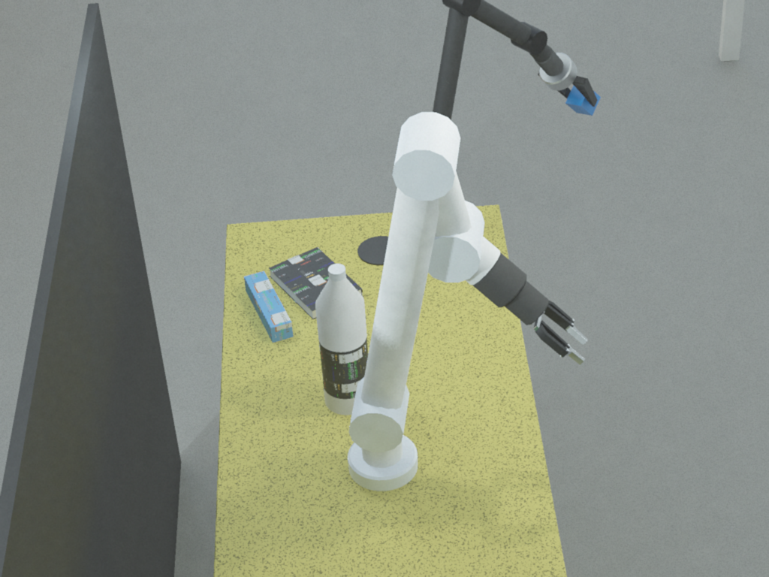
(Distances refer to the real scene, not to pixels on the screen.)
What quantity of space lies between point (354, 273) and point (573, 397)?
37.11 inches

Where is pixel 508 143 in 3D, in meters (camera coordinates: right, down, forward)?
(0.375, -0.441, 4.991)

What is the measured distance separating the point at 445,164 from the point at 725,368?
6.260ft

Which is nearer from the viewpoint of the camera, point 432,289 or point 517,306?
point 517,306

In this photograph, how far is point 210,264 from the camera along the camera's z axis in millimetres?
4599

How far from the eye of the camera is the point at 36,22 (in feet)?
18.771

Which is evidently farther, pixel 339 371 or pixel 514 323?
pixel 514 323

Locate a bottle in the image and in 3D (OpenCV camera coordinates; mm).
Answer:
[341,340], at (-77, 93, 2942)

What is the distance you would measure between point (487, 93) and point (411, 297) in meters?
2.659

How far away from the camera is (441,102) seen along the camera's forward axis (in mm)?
3261

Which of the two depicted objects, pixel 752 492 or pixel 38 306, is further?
pixel 752 492

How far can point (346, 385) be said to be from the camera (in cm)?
300.9

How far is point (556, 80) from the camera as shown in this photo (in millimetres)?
3456

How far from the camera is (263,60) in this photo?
5443 millimetres

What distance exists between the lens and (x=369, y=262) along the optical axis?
3.404 m

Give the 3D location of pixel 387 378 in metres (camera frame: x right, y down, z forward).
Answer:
(0.004, 0.151, 2.759)

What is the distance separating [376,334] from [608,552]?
1.224 meters

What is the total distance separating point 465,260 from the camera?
8.617 ft

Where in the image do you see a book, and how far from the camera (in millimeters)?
(305, 278), 3344 millimeters
